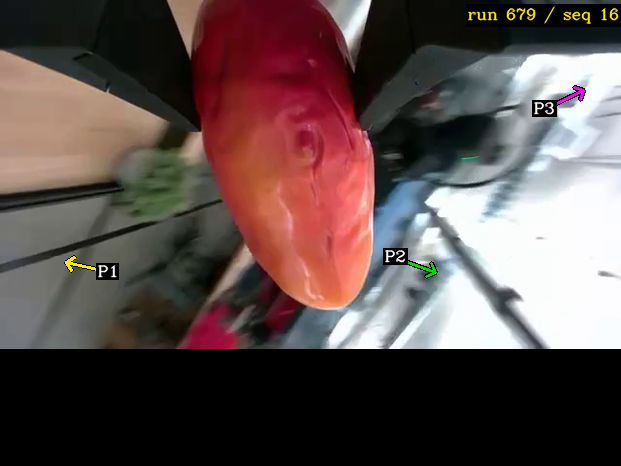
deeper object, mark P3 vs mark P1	Mark P3.
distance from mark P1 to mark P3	16.5 feet.
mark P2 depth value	13.3 feet.
